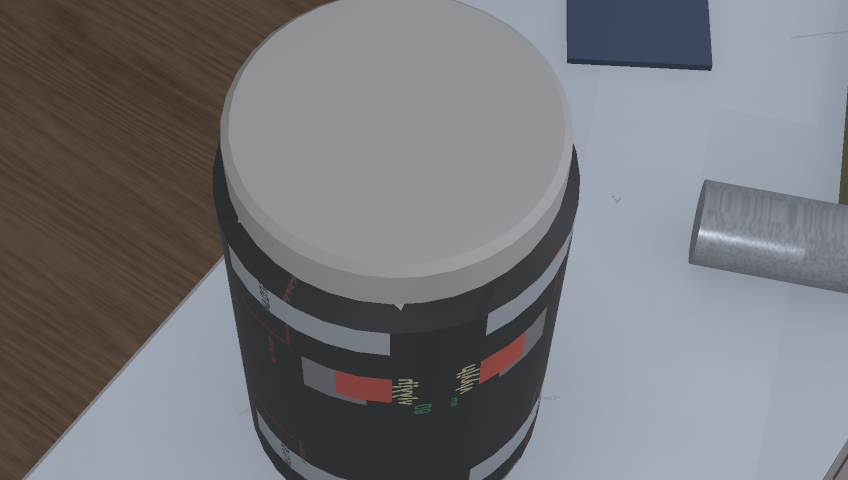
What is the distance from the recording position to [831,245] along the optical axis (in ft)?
1.480

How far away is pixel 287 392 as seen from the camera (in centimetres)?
37.2

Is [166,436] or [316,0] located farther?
[316,0]

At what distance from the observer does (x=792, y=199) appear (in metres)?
0.459

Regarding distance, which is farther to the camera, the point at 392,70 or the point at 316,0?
the point at 316,0

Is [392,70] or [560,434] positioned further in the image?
[560,434]

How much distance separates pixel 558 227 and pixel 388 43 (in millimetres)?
57

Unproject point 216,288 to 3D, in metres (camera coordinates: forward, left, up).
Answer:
(0.467, 0.064, -0.015)

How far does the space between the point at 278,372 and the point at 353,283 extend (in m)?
0.057

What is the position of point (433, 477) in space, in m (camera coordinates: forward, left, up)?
(0.397, -0.002, -0.062)

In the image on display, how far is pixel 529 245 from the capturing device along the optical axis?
32.7 centimetres

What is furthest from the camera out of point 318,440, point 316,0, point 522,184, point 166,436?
point 316,0

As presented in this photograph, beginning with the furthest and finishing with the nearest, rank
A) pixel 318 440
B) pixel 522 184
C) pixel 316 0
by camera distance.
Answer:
pixel 316 0, pixel 318 440, pixel 522 184

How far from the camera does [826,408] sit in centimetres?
45.0

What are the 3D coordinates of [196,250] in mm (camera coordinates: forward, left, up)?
(1305, 196, -9)

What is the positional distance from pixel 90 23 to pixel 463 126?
45.86 inches

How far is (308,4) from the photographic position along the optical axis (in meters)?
1.454

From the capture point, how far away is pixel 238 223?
13.28 inches

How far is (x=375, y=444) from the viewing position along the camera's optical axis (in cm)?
37.7

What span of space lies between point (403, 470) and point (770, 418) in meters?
0.122

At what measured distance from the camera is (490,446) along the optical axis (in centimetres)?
39.7

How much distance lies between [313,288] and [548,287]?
0.056 m

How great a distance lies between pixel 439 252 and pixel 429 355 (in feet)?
0.106
